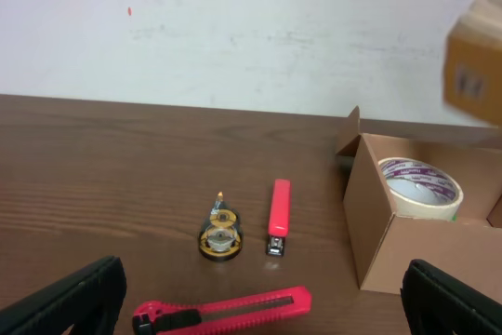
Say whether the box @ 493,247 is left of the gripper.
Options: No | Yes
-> No
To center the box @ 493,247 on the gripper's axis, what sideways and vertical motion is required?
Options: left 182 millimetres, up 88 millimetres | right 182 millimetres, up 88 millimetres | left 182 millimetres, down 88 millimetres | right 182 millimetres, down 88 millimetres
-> right 182 millimetres, down 88 millimetres
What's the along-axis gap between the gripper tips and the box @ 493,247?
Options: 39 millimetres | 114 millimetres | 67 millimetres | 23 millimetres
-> 114 millimetres
